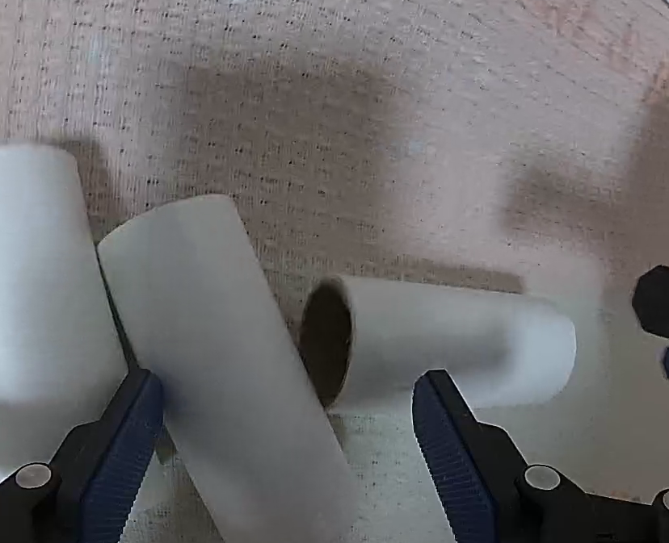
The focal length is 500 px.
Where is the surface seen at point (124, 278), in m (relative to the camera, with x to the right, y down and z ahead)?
(-0.047, 0.002, 0.105)

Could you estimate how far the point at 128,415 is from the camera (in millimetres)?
86

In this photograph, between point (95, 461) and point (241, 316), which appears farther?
point (241, 316)

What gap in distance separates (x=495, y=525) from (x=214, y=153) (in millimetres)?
119

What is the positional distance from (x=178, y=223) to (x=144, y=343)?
28 mm

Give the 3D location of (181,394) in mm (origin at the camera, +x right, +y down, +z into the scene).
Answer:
(-33, 27, 103)

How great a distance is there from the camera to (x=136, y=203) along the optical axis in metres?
0.132

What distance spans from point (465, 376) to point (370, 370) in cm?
3.2

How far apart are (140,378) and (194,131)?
0.241ft

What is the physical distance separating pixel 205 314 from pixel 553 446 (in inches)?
6.73

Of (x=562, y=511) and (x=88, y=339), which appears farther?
(x=88, y=339)

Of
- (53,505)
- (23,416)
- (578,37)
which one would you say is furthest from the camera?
(578,37)

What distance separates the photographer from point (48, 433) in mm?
86

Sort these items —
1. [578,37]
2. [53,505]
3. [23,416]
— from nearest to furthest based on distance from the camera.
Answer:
[53,505] < [23,416] < [578,37]

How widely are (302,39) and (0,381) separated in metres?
0.124

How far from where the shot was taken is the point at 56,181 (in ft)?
0.341

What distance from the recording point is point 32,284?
0.306ft

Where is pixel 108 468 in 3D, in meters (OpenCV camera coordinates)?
(-0.037, 0.034, 0.073)

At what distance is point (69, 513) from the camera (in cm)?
6.1

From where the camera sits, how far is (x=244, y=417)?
0.334ft

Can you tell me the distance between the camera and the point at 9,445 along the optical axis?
8.4 centimetres

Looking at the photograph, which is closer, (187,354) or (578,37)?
(187,354)

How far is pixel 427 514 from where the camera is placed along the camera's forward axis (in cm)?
17.4
